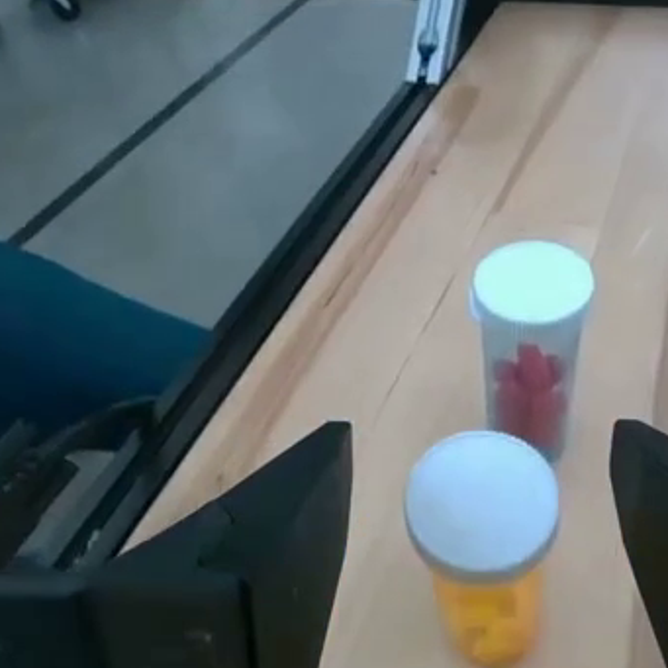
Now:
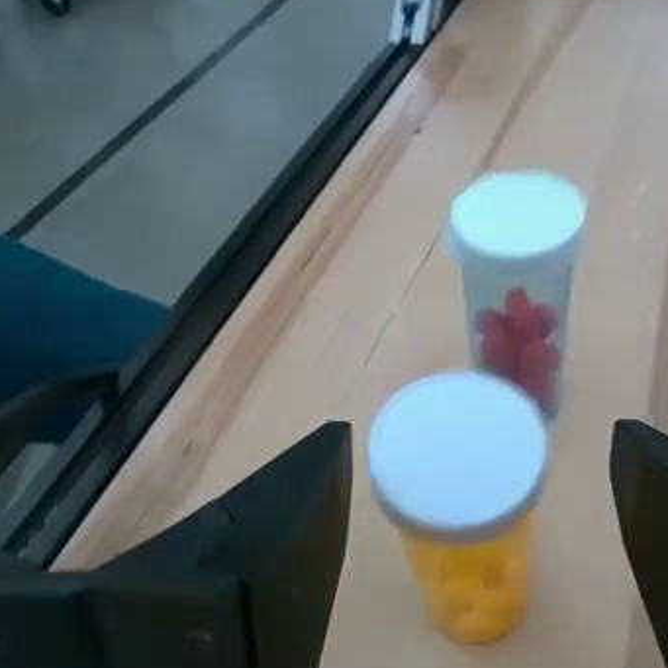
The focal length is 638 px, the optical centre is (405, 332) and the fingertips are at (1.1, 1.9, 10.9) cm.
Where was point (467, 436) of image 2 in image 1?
[491, 490]
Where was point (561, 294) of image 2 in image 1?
[570, 353]
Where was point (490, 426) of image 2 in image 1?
[509, 482]
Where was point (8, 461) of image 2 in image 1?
[60, 489]
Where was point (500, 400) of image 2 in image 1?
[518, 459]
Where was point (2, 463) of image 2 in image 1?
[55, 491]
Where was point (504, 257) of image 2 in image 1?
[520, 322]
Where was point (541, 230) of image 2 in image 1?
[554, 298]
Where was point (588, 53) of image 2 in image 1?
[596, 100]
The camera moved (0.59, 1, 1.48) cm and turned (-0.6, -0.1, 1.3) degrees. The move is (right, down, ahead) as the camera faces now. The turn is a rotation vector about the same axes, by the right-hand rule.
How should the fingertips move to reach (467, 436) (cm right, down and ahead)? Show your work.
In image 1: (491, 490)
Lens distortion: small
Corrected for the turn = (491, 490) rotated by (0.6, 0.1, -1.3) degrees = (495, 481)
Parallax in y = 481 - 436 = 45 px
Pixels from centre = 481 - 332 = 149 px
Depth = (focal length · move down - pixels from centre · move ahead) / parallax = (638 · 1 - 149 · 1.48) / 45 = (638 - 220.52) / 45 = 417.48 / 45 = 9.3 cm
Right of the camera = (x - centre x) · depth / focal length = (467 - 405) · 9.3 / 638 = 0.9 cm
Down from the camera = (y - centre y) · depth / focal length = (436 - 332) · 9.3 / 638 = 1.5 cm
Offset = (right, down, depth) - fingertips = (0.9, 1.5, 9.3) - (1.1, 1.9, 10.9) = (-0.2, -0.4, -1.6) cm
Between the fingers? yes
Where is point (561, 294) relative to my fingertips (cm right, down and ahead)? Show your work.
In image 1: (570, 353)
Lens distortion: small
Corrected for the turn = (570, 353) rotated by (0.6, 0.1, -1.3) degrees = (572, 343)
Parallax in y = 343 - 294 = 49 px
Pixels from centre = 343 - 332 = 11 px
Depth = (focal length · move down - pixels from centre · move ahead) / parallax = (638 · 1 - 11 · 1.48) / 49 = (638 - 16.28) / 49 = 621.72 / 49 = 12.7 cm
Right of the camera = (x - centre x) · depth / focal length = (561 - 405) · 12.7 / 638 = 3.1 cm
Down from the camera = (y - centre y) · depth / focal length = (294 - 332) · 12.7 / 638 = -0.8 cm
Offset = (right, down, depth) - fingertips = (3.1, -0.8, 12.7) - (1.1, 1.9, 10.9) = (2.0, -2.7, 1.8) cm
Between the fingers? no
